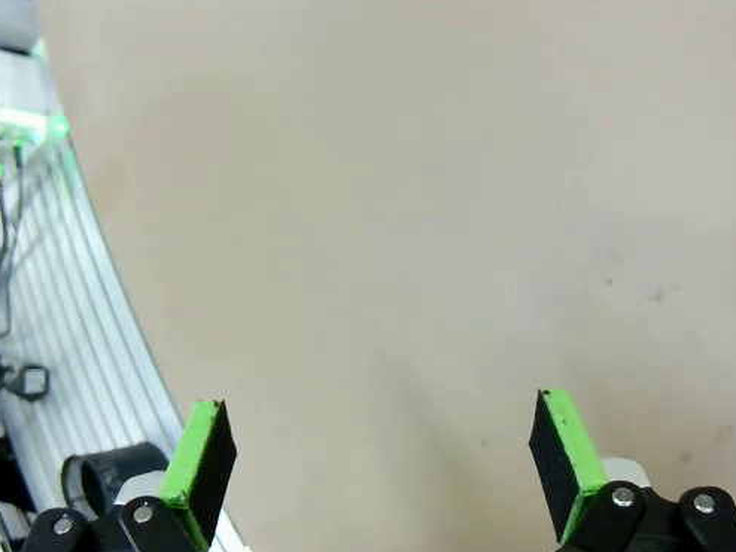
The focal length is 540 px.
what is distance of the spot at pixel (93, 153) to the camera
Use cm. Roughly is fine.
approximately 43 centimeters
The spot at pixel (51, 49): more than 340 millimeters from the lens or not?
yep
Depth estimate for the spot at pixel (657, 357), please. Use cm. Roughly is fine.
approximately 24 centimeters
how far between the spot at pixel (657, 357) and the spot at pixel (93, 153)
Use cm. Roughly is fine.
approximately 45 centimeters
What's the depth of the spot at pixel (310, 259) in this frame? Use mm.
approximately 323 millimeters
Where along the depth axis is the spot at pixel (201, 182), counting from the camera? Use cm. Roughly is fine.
approximately 36 centimeters
